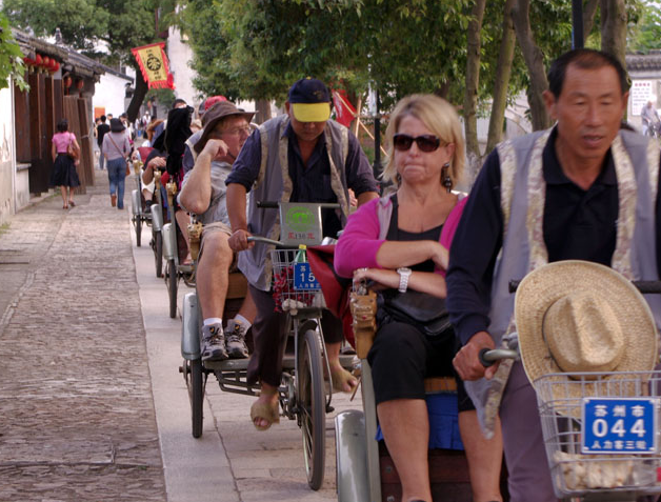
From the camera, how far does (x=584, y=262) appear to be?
10.9 ft

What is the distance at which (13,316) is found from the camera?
519 inches

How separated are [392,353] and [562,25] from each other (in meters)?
18.2

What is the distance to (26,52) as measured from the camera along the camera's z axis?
2726 centimetres

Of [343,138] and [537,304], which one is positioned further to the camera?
[343,138]

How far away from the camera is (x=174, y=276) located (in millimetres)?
12464

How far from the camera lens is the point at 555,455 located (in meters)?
3.19

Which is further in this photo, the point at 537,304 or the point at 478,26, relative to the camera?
the point at 478,26

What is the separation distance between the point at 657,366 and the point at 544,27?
62.0 feet

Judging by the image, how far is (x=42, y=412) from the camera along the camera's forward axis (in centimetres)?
862

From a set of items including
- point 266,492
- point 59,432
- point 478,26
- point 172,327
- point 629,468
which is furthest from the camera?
point 478,26

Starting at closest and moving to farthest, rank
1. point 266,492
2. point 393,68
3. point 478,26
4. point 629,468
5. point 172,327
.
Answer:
point 629,468 → point 266,492 → point 172,327 → point 478,26 → point 393,68

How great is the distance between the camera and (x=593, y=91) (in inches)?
141

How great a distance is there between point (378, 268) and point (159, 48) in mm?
36615

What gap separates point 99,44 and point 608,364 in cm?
6580

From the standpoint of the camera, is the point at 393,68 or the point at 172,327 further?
the point at 393,68

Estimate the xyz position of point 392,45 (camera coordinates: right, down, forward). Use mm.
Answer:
(960, -3198, 22334)

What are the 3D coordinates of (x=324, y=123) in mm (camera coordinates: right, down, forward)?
(-28, -620, 6988)

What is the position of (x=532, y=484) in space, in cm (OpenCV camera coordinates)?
(49, 57, 349)

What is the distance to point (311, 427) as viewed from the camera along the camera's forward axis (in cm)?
658

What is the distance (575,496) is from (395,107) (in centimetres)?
201

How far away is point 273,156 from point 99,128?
1441 inches

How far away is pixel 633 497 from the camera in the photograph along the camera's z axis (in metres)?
3.32
